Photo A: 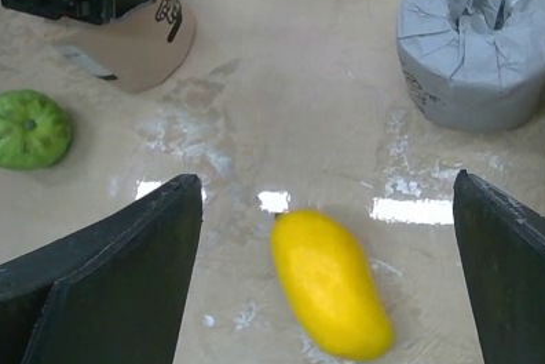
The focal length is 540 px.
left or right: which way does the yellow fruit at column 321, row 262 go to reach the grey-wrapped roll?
Right.

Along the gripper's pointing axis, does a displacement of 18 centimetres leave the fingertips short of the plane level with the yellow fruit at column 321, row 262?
No.

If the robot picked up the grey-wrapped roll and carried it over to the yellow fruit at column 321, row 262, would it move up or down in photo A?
Down.

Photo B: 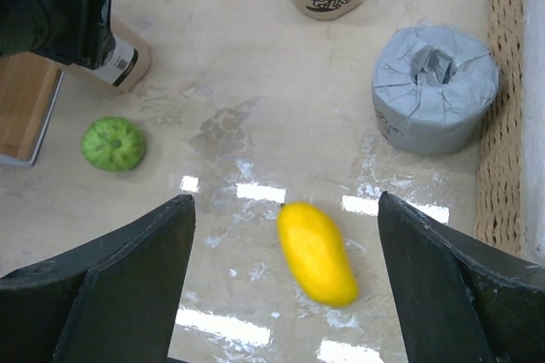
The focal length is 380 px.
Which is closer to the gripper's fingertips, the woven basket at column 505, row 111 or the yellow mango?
The yellow mango.

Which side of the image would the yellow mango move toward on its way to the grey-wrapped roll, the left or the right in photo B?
Right.

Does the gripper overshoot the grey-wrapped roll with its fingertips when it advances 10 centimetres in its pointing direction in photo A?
No.

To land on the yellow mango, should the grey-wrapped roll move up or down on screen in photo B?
Down.

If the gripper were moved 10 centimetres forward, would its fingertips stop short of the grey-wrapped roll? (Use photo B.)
Yes.

